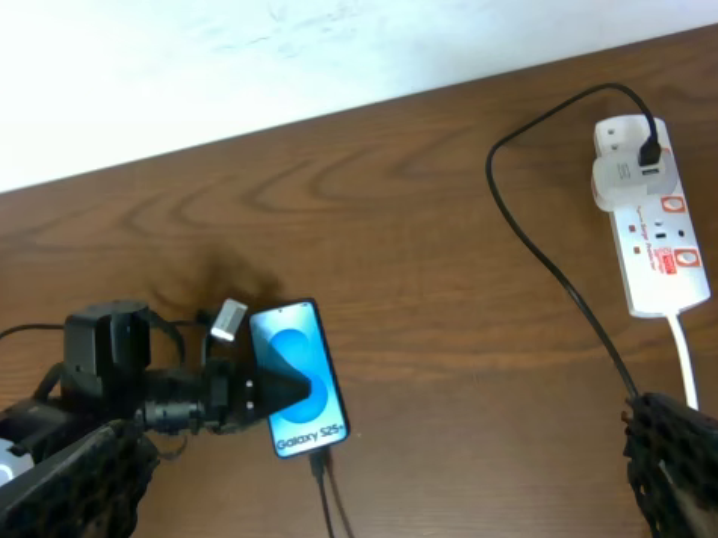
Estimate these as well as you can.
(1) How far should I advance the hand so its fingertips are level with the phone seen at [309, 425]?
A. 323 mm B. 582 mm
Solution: A
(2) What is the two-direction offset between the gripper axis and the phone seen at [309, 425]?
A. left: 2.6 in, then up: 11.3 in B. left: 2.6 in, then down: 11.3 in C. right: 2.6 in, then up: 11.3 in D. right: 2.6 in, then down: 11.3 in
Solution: B
